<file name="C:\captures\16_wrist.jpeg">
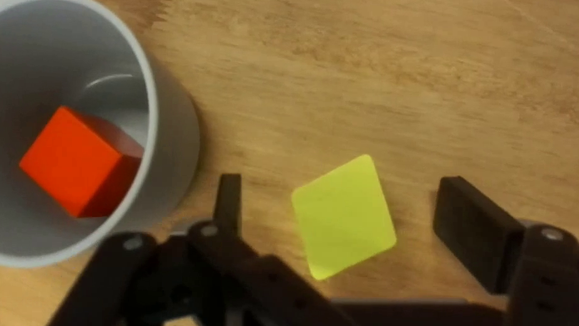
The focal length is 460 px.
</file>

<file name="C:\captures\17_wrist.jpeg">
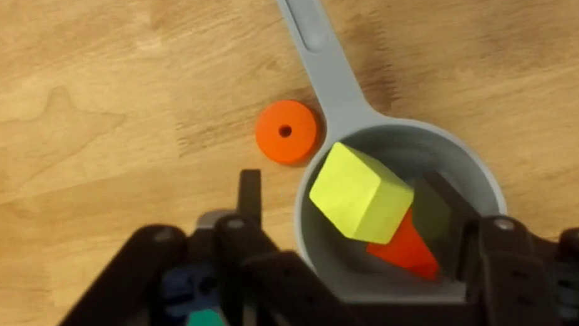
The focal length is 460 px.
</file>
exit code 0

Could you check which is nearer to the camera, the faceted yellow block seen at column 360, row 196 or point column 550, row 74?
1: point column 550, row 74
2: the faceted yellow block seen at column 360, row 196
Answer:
2
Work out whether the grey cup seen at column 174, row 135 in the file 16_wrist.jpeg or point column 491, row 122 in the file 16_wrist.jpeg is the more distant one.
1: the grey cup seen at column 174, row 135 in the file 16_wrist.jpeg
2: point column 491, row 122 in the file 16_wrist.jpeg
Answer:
2
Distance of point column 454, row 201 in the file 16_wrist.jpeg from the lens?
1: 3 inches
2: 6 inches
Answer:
2
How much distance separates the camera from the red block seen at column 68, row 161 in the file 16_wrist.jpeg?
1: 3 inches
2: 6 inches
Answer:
2
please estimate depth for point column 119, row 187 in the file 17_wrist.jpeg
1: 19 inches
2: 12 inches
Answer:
2
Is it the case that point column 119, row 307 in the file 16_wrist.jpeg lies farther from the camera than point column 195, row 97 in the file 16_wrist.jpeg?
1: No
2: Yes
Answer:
1
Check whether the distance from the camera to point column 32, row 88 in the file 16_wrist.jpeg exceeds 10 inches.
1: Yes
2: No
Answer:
2
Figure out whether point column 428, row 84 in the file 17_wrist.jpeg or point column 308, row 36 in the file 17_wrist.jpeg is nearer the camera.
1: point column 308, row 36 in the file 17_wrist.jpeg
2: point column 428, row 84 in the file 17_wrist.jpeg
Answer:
1
